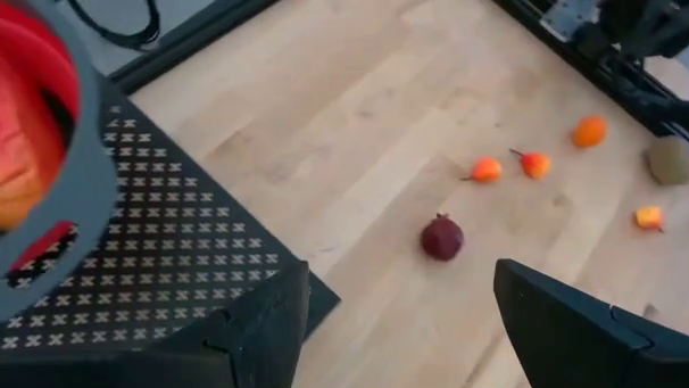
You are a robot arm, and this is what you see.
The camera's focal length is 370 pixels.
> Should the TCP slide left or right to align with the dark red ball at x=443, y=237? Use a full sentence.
From the hand's current position, the dark red ball at x=443, y=237 is to the right.
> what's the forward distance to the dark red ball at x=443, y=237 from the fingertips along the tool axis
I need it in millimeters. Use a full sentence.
Measured along the approach axis, the fingertips are short of the dark red ball at x=443, y=237 by 266 mm.
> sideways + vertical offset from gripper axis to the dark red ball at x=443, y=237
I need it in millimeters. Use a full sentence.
Aligning the claw with the dark red ball at x=443, y=237 in the gripper's frame takes 72 mm to the right and 109 mm down.
